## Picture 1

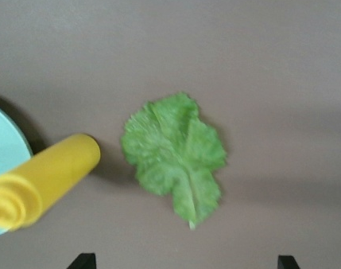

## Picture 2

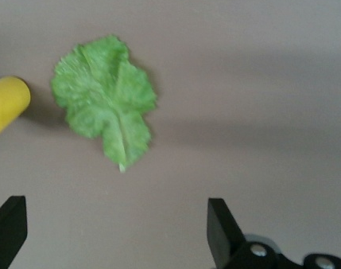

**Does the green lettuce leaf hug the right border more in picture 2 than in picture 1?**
no

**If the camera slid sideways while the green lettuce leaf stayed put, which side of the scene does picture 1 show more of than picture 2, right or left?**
left

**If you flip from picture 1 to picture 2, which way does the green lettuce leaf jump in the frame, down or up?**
up

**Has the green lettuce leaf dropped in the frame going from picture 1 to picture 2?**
no

